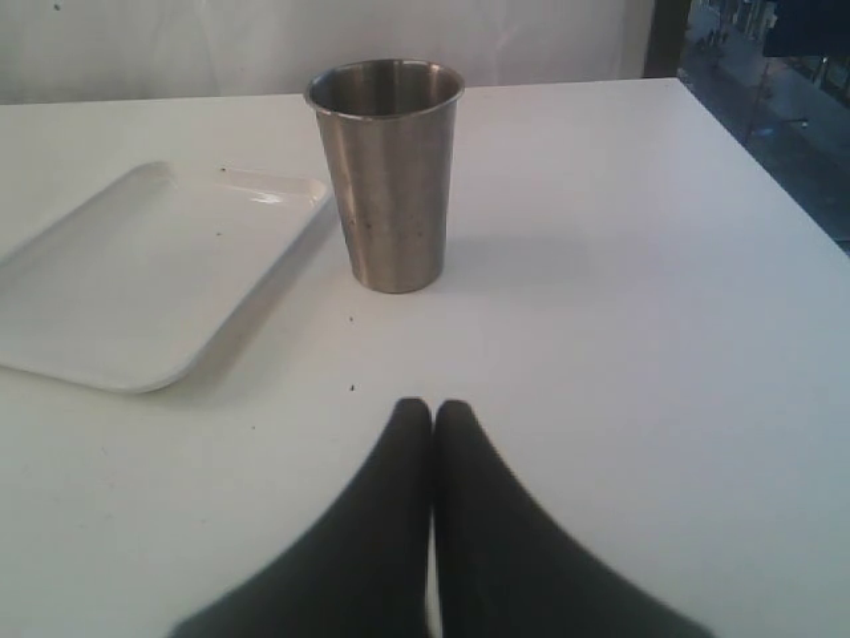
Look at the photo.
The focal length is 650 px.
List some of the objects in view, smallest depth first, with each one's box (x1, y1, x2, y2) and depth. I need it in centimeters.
stainless steel cup: [305, 60, 464, 294], 32.8 cm
white plastic tray: [0, 162, 328, 392], 42.5 cm

